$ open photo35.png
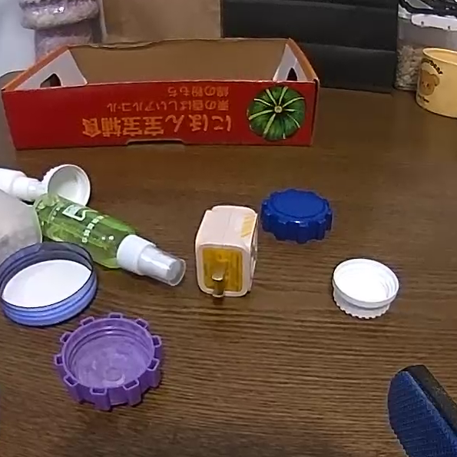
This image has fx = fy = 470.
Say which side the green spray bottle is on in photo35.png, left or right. left
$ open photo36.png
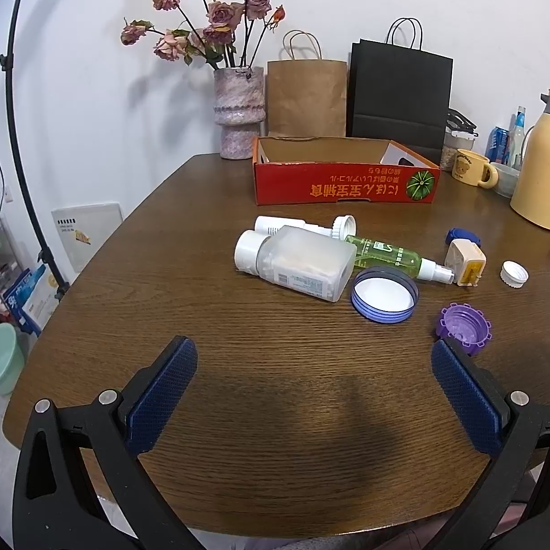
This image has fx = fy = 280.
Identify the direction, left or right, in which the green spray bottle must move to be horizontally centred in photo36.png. left
